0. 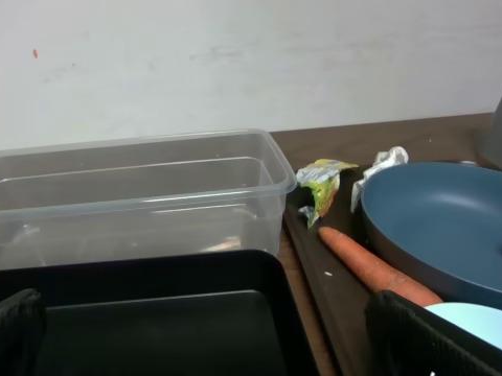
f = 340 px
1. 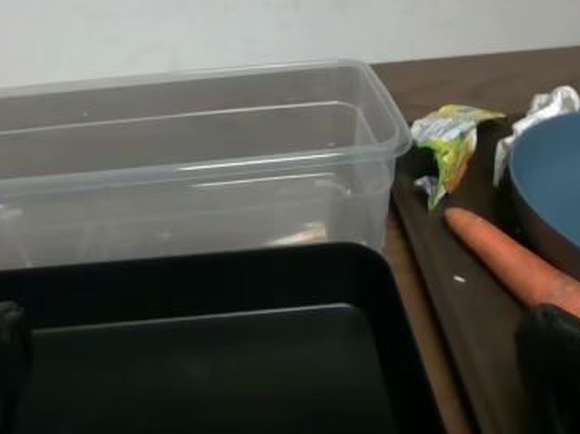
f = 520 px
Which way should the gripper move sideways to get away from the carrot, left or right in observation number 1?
left
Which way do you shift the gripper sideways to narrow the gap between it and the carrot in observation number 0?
right
